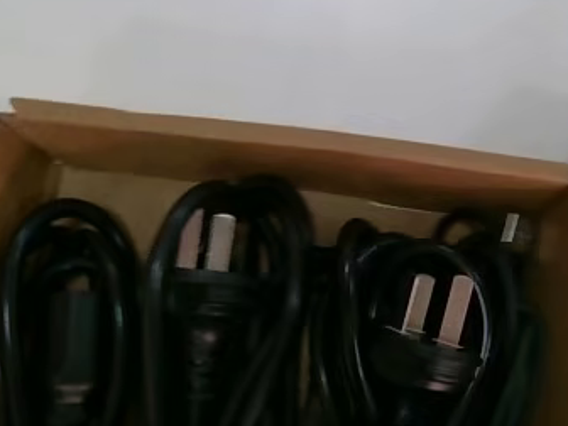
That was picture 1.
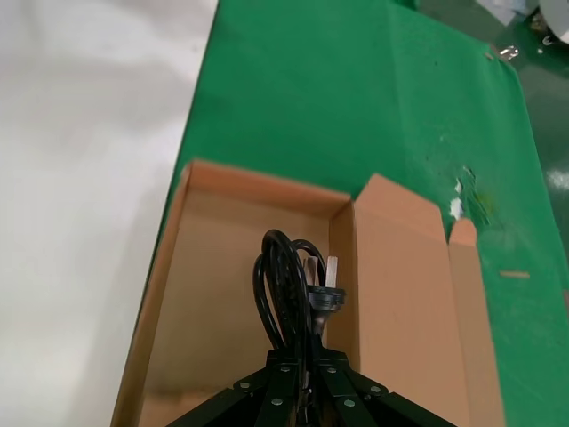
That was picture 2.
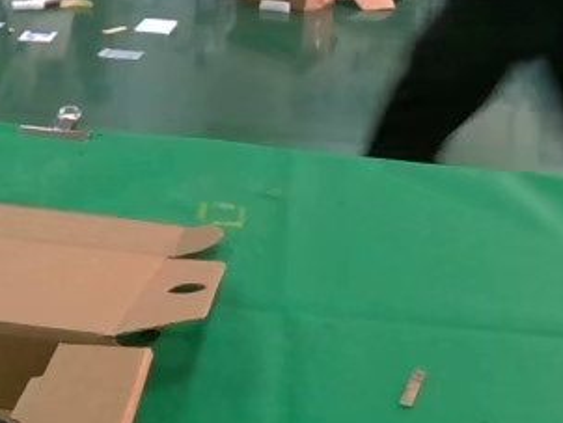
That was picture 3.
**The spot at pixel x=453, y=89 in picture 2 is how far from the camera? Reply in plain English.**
It's 60.2 cm away.

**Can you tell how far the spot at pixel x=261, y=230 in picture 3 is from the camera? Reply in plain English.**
Depth: 60.7 cm.

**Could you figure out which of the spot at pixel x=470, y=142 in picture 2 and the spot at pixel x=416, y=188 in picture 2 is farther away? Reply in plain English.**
The spot at pixel x=470, y=142 in picture 2 is the farther one.

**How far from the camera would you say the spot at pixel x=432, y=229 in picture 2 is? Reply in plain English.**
It's about 43.8 cm away.

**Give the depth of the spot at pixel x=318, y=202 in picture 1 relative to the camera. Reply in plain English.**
Its depth is about 21.5 cm.

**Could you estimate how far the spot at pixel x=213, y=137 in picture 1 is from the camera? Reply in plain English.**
About 18.3 cm from the camera.

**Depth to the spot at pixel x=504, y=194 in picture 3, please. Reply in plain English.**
Maybe 70.9 cm.

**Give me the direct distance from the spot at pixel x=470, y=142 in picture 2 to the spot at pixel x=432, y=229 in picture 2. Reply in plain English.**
About 21.2 cm, straight-line.

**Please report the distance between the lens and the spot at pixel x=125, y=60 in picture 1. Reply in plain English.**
Around 25.7 cm.

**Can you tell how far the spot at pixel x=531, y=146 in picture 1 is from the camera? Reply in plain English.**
Somewhere near 24.6 cm.

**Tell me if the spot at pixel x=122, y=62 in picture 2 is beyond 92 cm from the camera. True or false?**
false

